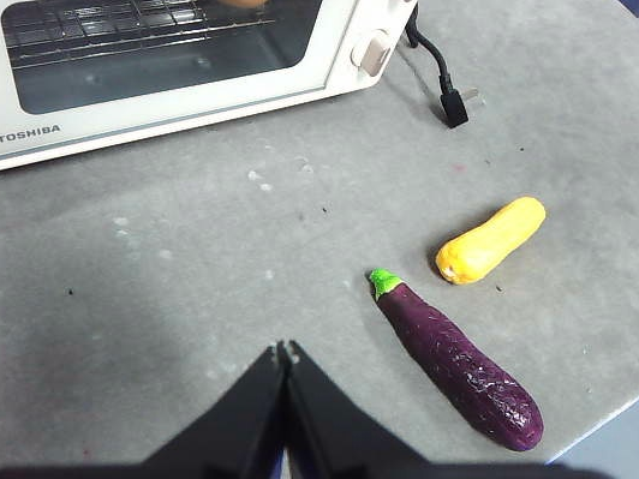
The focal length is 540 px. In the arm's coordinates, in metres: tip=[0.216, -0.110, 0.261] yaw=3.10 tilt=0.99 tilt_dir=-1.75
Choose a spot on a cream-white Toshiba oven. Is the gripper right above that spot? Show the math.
Cream-white Toshiba oven: at (163, 67)
Going straight down, the gripper lands: below the picture
Error right in the picture ≈ -0.060 m
Error up in the picture ≈ 0.292 m
Picture right, in the arm's axes = (cos(yaw), sin(yaw)) = (cos(3.10), sin(3.10)) = (-0.999, 0.042)
Picture up, in the arm's axes = (-sin(yaw), cos(yaw)) = (-0.042, -0.999)
Move = error right * picture right + error up * picture up = -0.060 * (-0.999, 0.042) + 0.292 * (-0.042, -0.999) = (0.048, -0.294) m
Target = tip + move = (0.216, -0.110) + (0.048, -0.294) = (0.264, -0.404) m
Distance to move = sqrt(0.048^2 + (-0.294)^2) = 0.298 m
Lined up (within 0.02 m)? 0.298 >= 0.02, so no
